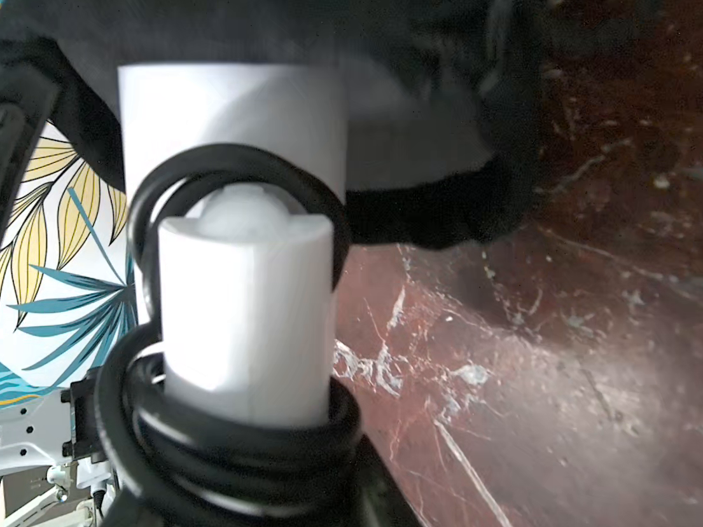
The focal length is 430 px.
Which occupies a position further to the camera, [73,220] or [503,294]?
[73,220]

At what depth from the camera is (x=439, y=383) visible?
0.683ft

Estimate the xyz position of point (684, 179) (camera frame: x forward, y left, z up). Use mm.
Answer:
(131, -83, 22)

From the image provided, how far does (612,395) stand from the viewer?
6.03 inches

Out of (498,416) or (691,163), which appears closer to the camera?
(691,163)

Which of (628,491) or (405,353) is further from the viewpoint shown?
(405,353)

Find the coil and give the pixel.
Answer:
[238, 469]

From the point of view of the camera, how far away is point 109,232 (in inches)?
26.83

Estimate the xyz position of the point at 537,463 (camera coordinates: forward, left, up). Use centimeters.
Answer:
(17.6, -6.1, -6.3)

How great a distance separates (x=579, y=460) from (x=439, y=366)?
0.186ft

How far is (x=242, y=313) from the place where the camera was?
6.7 centimetres

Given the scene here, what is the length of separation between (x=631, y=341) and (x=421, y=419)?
9.9cm

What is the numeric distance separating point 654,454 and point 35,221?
755 millimetres

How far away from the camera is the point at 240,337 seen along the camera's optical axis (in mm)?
68

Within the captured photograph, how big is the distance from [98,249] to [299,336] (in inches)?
29.42

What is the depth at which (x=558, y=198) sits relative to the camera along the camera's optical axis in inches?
6.14

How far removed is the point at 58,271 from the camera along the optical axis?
65.0cm

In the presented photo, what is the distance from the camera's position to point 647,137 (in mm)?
135
